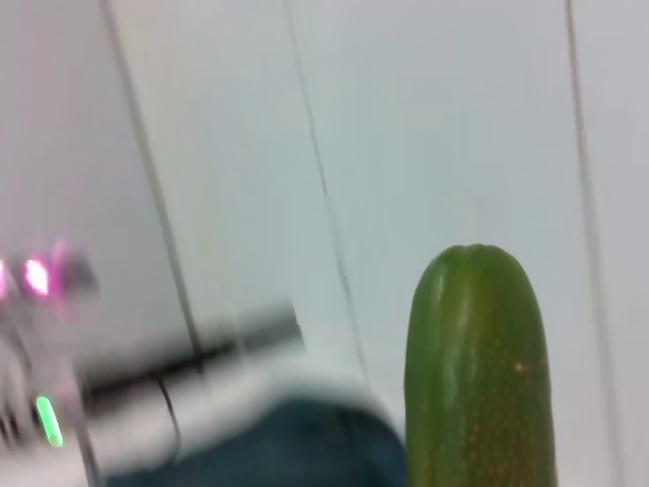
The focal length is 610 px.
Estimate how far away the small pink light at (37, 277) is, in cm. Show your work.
Physical span: about 8.0 cm
Endpoints: (37, 260), (37, 293)
Span in the image = 293 - 260 = 33 px
Distance = focal length * physical span / span in the image = 610 * 8.0 / 33 = 147.9 cm
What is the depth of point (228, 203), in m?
1.103
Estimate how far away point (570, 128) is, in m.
0.496
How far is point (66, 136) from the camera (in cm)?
142.2
